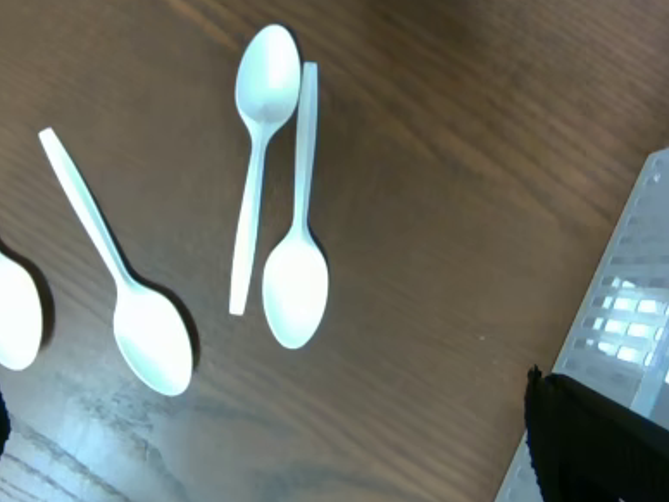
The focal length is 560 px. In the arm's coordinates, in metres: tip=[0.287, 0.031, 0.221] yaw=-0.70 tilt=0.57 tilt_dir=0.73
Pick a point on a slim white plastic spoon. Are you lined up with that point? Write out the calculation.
Slim white plastic spoon: at (268, 78)
Spot straight below the gripper: (220, 306)
Error right in the picture ~ 0.026 m
Error up in the picture ~ 0.133 m
Picture right, in the arm's axes = (cos(yaw), sin(yaw)) = (cos(-0.70), sin(-0.70)) = (0.765, -0.644)
Picture up, in the arm's axes = (-sin(yaw), cos(yaw)) = (0.644, 0.765)
Move = error right * picture right + error up * picture up = 0.026 * (0.765, -0.644) + 0.133 * (0.644, 0.765) = (0.106, 0.085) m
Goal = tip + move = (0.287, 0.031) + (0.106, 0.085) = (0.393, 0.116) m
Distance to move = sqrt(0.106**2 + 0.085**2) = 0.136 m
Lined up (within 0.02 m)? 0.136 >= 0.02, so no
